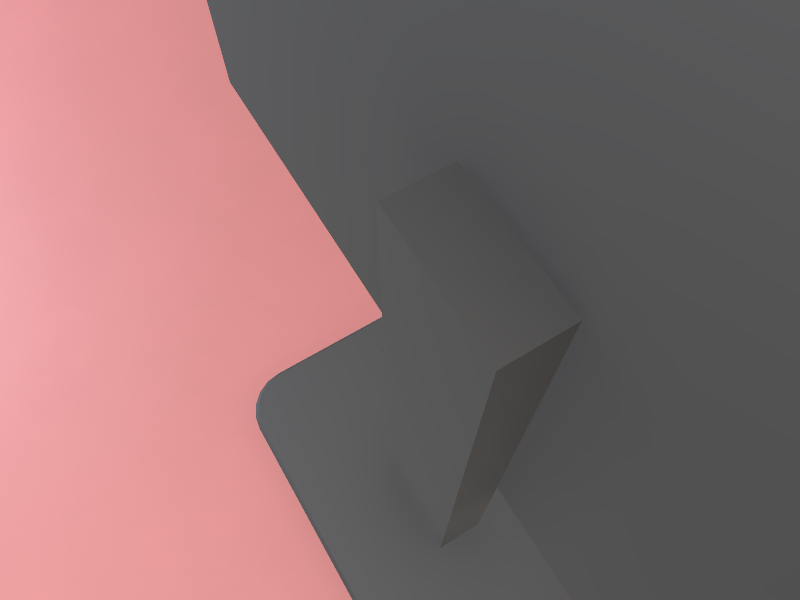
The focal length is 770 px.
### How far apart, point to point, are the surface at <537, 369> and the surface at <556, 249> (centimetres)? Round it. Just the number.
4

### Could you estimate how far the surface at <537, 369> is from the camera (centimetres)? Round it. Just the number.
20

### Determine the distance from the surface at <353, 24> to the surface at <286, 399>. Give it in centimetres. Round it. Just the number.
27

### how far away is the surface at <176, 203> from the surface at <78, 147>
Give it in centimetres. Round it. Just the number.
9

### Find the distance between the surface at <286, 399> and the camera. Give it in centimetres. Round it. Just the number.
46

### does the surface at <353, 24> exceed 50 cm in distance from the camera
Yes or no?
no

### Estimate the distance from the camera to the surface at <556, 249>. Give it in centimetres. Round it. Just the number.
18

